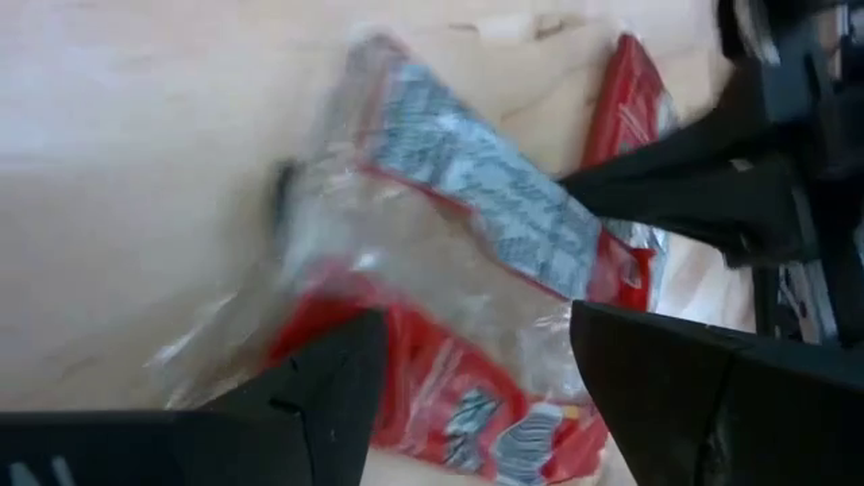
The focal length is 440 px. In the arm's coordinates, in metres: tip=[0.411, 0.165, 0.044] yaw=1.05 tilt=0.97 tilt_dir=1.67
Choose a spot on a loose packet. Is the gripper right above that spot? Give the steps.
Loose packet: at (473, 272)
Going straight down, the gripper lands at: (417, 322)
Error right in the image ≈ 0.021 m
Error up in the image ≈ 0.016 m
Image right, in the arm's axes = (cos(yaw), sin(yaw)) = (cos(1.05), sin(1.05)) = (0.498, 0.867)
Image up, in the arm's axes = (-sin(yaw), cos(yaw)) = (-0.867, 0.498)
Move = error right * image right + error up * image up = 0.021 * (0.498, 0.867) + 0.016 * (-0.867, 0.498) = (-0.003, 0.026) m
Target = tip + move = (0.411, 0.165) + (-0.003, 0.026) = (0.408, 0.191) m
Distance to move = sqrt((-0.003)^2 + 0.026^2) = 0.026 m
Lined up (within 0.02 m)? 0.026 >= 0.02, so no
